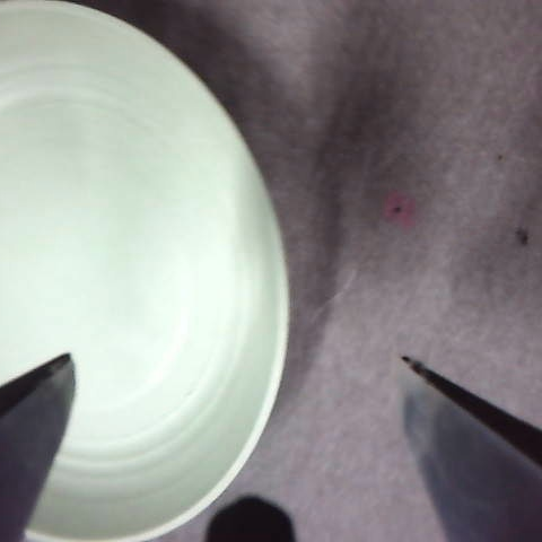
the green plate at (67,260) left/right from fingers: 2.9 in left
